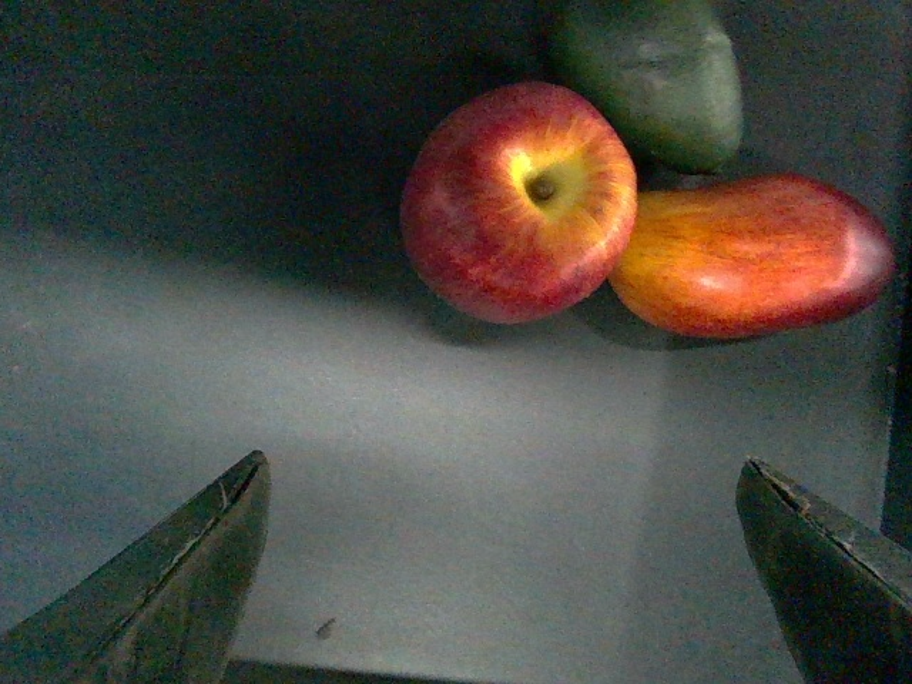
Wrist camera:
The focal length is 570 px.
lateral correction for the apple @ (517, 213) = right
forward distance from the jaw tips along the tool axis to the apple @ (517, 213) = 3.7 in
